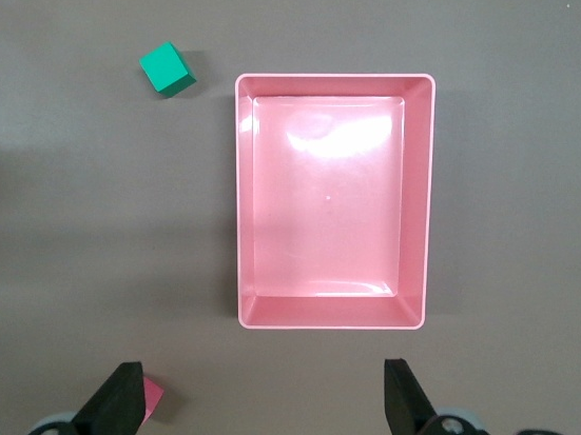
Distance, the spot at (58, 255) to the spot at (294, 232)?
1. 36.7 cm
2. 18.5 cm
1.

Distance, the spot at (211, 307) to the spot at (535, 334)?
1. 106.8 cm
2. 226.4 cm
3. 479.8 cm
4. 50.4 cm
4.

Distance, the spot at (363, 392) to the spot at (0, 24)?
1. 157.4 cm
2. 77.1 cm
2.

